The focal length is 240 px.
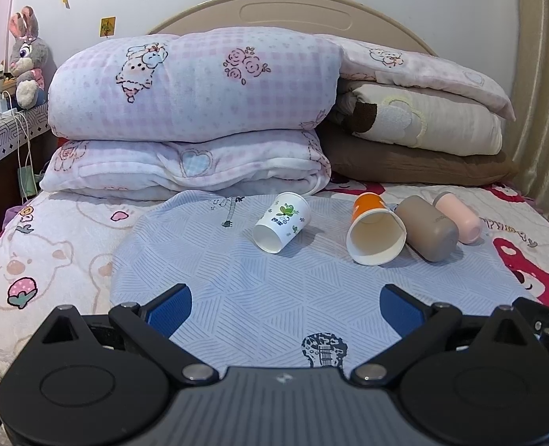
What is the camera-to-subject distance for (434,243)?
0.326 metres

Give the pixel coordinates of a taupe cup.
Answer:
[429,226]

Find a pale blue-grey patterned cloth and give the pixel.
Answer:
(240, 274)

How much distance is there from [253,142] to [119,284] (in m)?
0.345

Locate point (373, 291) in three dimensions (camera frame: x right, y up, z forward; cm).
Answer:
(13.1, -9.1, 31.1)

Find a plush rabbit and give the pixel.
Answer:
(27, 61)

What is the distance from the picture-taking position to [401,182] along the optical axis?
23.37 inches

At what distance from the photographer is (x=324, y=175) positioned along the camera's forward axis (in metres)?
0.506

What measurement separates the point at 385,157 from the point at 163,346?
62.6 centimetres

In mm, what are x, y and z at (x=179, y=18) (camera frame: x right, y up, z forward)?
(-304, 655, 577)

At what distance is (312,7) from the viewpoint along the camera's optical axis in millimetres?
585

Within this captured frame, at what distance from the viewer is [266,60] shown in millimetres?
396

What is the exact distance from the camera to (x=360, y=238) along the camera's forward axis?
1.119 feet

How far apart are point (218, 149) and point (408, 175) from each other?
46.9 cm

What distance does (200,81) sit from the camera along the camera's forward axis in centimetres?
39.3

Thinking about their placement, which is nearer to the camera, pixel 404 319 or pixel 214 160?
pixel 404 319

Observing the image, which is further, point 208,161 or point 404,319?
point 208,161

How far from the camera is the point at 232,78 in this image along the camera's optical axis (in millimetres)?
401

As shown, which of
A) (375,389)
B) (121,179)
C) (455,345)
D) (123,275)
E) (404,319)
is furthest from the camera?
(121,179)

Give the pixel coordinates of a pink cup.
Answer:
[459, 217]

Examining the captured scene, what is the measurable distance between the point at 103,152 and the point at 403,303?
0.549 m
